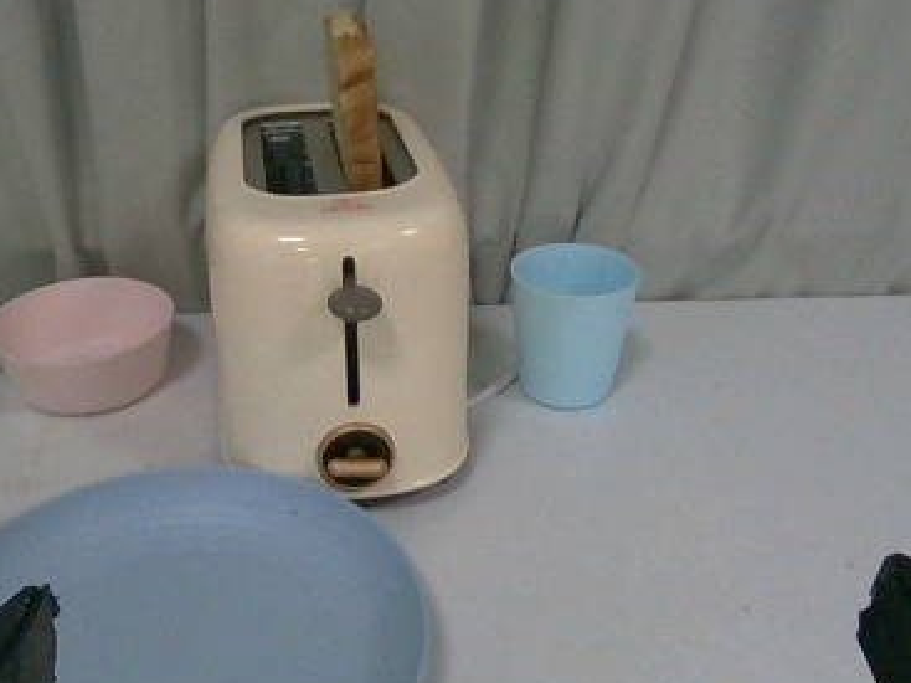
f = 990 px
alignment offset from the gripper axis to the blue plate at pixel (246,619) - left by 51 mm, down by 259 mm
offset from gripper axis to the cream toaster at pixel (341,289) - left by 8 mm, down by 124 mm
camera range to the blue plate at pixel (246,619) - 456 mm
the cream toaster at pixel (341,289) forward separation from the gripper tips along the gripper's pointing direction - 332 mm
